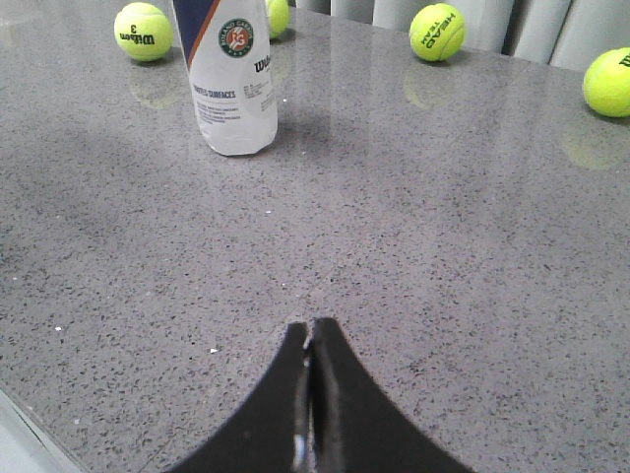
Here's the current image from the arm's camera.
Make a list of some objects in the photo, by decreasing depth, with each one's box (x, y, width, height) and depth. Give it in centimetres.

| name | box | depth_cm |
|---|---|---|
| yellow tennis ball | [114, 2, 59, 59] | 58.1 |
| yellow tennis ball | [409, 3, 57, 58] | 57.2 |
| yellow tennis ball | [583, 47, 47, 70] | 47.6 |
| white cleaner bottle | [172, 0, 106, 156] | 37.4 |

